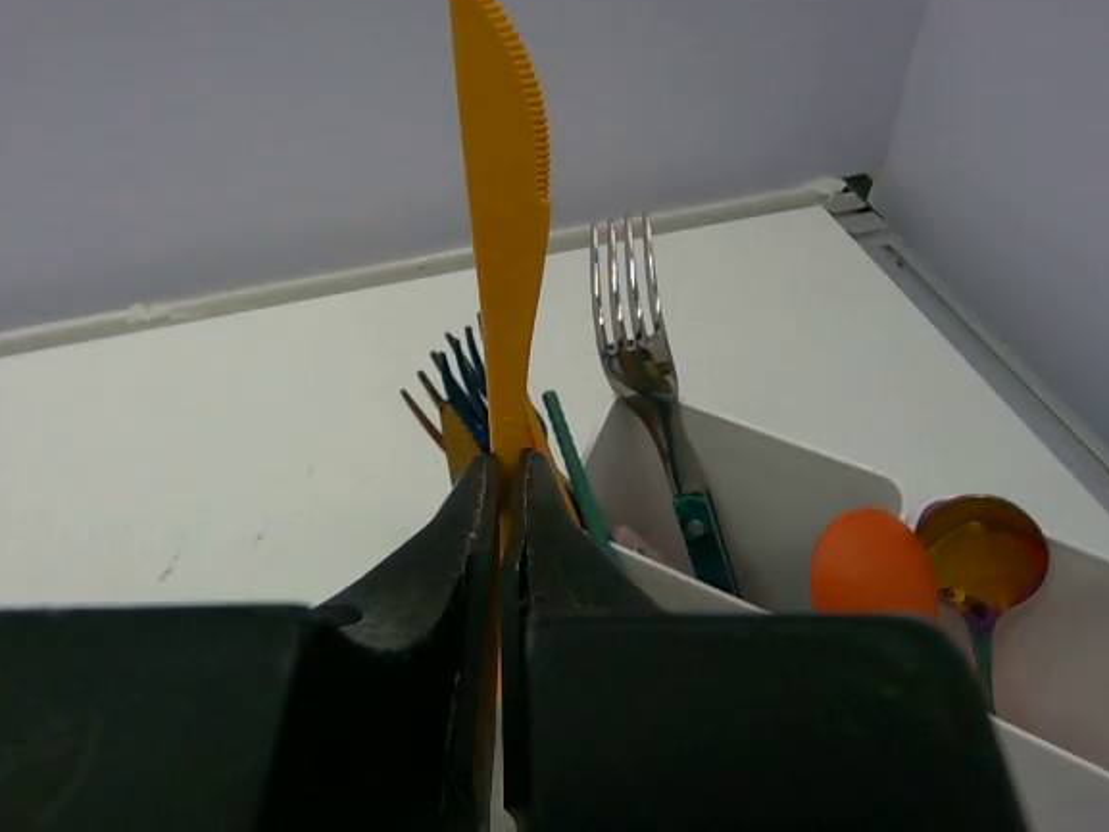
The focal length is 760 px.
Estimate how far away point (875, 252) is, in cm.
54.0
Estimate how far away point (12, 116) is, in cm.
42.1
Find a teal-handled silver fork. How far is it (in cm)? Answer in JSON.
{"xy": [635, 321], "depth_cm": 24.2}
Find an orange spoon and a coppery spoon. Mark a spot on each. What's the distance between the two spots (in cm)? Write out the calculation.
Orange spoon: pixel (875, 565), depth: about 19.8 cm
Coppery spoon: pixel (981, 550), depth: about 20.5 cm
Offset in the image plane: about 3.2 cm
Depth offset = 20.5 - 19.8 = 0.7 cm
Total distance = sqrt(offset in the image plane^2 + depth offset^2) = sqrt(3.2^2 + 0.7^2) = 3.3 cm
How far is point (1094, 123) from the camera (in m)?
0.401
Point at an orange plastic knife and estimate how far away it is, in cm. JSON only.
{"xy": [500, 141], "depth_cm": 12.1}
